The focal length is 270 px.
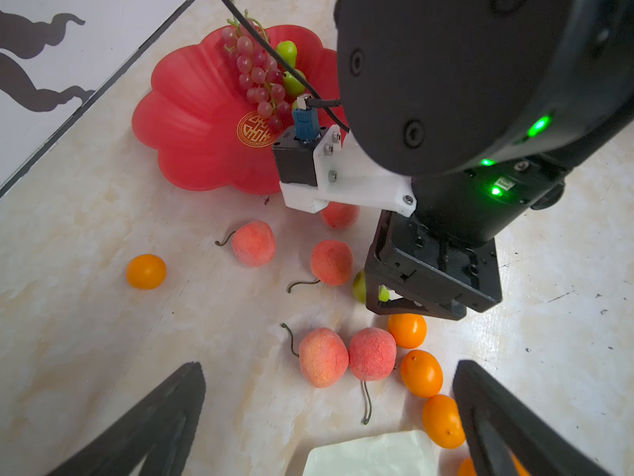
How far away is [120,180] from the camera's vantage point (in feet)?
1.07

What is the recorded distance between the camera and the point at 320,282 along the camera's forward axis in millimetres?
273

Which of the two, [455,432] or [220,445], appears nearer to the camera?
[455,432]

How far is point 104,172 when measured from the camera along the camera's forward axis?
331mm

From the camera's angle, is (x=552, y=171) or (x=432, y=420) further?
(x=432, y=420)

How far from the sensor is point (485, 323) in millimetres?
252

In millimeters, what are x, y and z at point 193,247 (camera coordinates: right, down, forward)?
(-132, 9, 292)

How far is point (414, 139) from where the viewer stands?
63 mm

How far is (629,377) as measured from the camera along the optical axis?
0.23 m

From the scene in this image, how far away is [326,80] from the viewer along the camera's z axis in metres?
0.34

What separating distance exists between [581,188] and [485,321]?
204mm

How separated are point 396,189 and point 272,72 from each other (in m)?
0.27

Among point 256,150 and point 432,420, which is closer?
point 432,420

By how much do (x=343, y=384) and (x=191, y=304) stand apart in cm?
16.2

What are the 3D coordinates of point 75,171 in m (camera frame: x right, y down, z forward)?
(-0.295, -0.077, 0.333)

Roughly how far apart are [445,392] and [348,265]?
132 mm

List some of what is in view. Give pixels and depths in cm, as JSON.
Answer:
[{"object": "red fruit bowl", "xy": [196, 123], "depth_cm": 34.1}, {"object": "lone orange", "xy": [146, 271], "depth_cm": 25.6}]

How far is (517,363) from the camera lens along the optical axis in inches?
9.40
